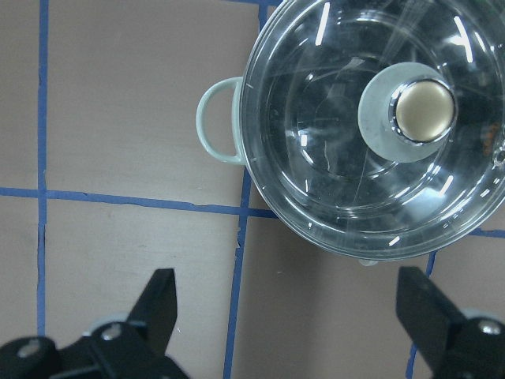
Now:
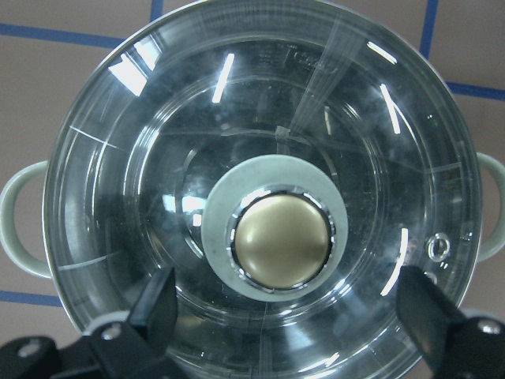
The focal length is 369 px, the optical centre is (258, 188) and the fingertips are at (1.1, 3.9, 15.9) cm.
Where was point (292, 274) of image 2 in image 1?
[433, 130]
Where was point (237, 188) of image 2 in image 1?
[385, 84]
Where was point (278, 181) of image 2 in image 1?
[414, 77]
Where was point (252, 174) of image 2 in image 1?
[393, 74]
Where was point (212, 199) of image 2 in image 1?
[366, 94]
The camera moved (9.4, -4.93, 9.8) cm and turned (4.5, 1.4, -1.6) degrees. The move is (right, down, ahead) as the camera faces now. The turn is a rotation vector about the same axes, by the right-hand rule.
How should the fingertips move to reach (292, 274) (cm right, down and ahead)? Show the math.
Same point in image 1: (433, 130)
Lens distortion: small
Corrected for the turn = (433, 130) rotated by (-4.5, -1.4, 1.6) degrees = (422, 165)
Shift in x = 422 - 292 = 130 px
Pixels from centre = 422 - 258 = 164 px
Depth = (focal length * move right - pixels from centre * move ahead) / shift = (369 * 9.4 - 164 * 9.8) / 130 = (3468.6 - 1607.2) / 130 = 1861.4 / 130 = 14.3 cm
Right of the camera = (x - centre x) * depth / focal length = (292 - 258) * 14.3 / 369 = 1.3 cm
Down from the camera = (y - centre y) * depth / focal length = (274 - 188) * 14.3 / 369 = 3.3 cm
From the fingertips = (right, down, depth) - fingertips = (1.3, 3.3, 14.3) - (1.1, 3.9, 15.9) = (0.2, -0.6, -1.6) cm
Between the fingers? yes
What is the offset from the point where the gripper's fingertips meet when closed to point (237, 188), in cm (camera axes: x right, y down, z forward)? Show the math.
Same point in image 1: (385, 84)
Lens distortion: small
Corrected for the turn = (385, 84) rotated by (-4.5, -1.4, 1.6) degrees = (375, 119)
Shift in x = 375 - 237 = 138 px
Pixels from centre = 375 - 258 = 117 px
Depth = (focal length * move right - pixels from centre * move ahead) / shift = (369 * 9.4 - 117 * 9.8) / 138 = (3468.6 - 1146.6) / 138 = 2322 / 138 = 16.8 cm
Right of the camera = (x - centre x) * depth / focal length = (237 - 258) * 16.8 / 369 = -1.0 cm
Down from the camera = (y - centre y) * depth / focal length = (188 - 188) * 16.8 / 369 = 0.0 cm
From the fingertips = (right, down, depth) - fingertips = (-1.0, 0.0, 16.8) - (1.1, 3.9, 15.9) = (-2.1, -3.9, 0.9) cm
Between the fingers? no
